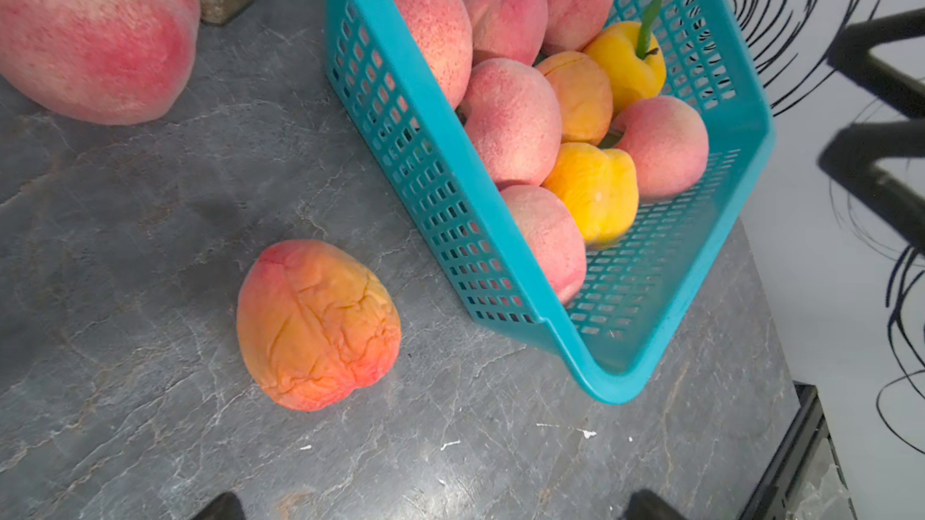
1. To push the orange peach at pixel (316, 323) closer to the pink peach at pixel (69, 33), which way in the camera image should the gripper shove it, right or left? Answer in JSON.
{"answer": "left"}
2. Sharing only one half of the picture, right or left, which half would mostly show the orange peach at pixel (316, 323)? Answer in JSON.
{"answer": "left"}
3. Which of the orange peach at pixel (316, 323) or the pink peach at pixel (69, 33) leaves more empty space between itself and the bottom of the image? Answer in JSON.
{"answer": "the pink peach"}
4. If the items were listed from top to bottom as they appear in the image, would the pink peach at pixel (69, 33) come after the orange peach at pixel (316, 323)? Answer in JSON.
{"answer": "no"}
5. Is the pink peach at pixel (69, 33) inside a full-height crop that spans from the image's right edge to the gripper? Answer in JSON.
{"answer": "no"}
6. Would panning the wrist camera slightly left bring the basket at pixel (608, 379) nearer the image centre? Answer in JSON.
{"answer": "no"}
